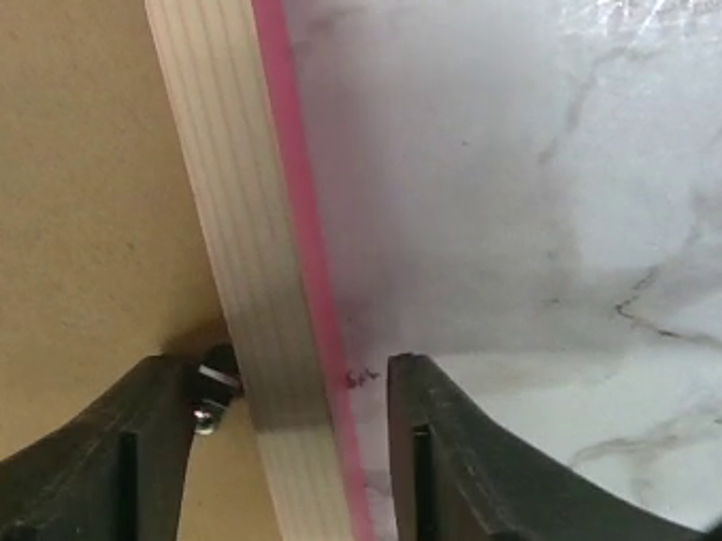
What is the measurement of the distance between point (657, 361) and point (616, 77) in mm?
57

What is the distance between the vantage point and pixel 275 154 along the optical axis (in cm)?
12.0

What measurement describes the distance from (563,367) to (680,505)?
4.6cm

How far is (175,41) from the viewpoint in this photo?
112 mm

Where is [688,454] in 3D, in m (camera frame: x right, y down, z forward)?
(0.065, 0.037, 0.170)

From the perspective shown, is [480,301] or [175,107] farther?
[480,301]

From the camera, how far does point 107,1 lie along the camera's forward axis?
0.121 meters

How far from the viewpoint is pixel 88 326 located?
15.3cm

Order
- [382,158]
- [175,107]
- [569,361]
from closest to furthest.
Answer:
1. [175,107]
2. [382,158]
3. [569,361]

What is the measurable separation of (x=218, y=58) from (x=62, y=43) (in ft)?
0.096

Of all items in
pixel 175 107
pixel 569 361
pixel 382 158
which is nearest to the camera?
pixel 175 107

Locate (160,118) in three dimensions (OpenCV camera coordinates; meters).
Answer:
(-0.031, -0.024, 0.130)

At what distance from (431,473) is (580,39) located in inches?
2.70

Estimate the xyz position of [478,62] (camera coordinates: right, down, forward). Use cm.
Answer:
(1.8, -3.2, 12.9)

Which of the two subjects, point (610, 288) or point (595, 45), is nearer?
point (595, 45)

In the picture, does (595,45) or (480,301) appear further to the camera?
(480,301)

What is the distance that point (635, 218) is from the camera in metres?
0.142

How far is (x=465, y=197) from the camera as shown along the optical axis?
14.2 centimetres

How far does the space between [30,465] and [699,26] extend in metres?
0.109

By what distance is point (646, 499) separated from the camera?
0.177 m

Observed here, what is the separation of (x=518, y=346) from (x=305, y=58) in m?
0.067

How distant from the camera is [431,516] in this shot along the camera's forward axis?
103mm

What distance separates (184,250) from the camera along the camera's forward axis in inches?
5.60
